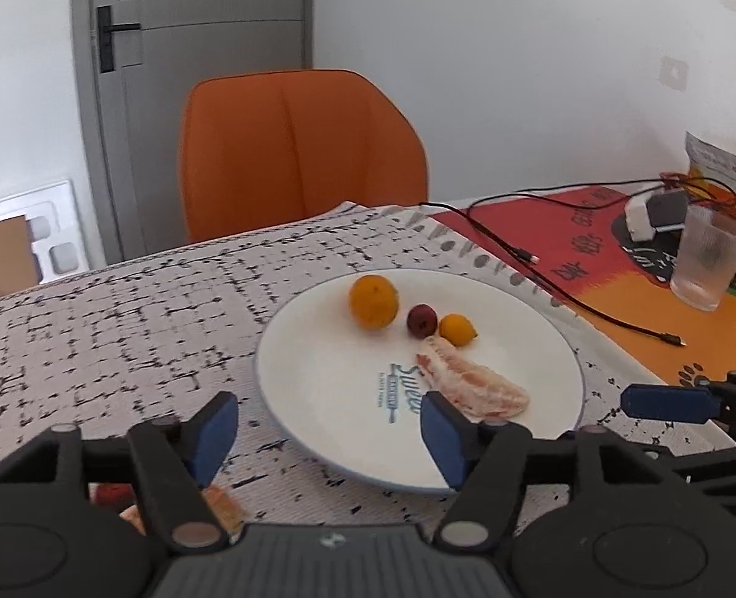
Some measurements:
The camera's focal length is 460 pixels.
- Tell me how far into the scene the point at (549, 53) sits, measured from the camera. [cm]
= 82.3
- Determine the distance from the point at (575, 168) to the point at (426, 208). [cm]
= 47.5
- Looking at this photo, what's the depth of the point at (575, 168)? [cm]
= 88.0
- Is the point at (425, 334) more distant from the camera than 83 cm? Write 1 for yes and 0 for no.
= 0
